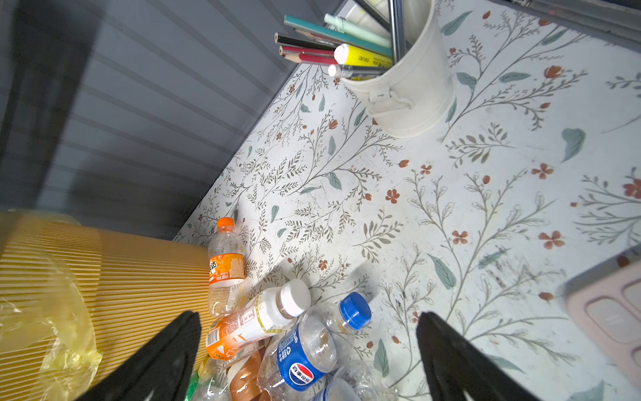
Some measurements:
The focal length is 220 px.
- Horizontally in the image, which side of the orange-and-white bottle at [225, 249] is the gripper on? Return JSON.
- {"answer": "right"}
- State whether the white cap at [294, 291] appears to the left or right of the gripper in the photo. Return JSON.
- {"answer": "left"}
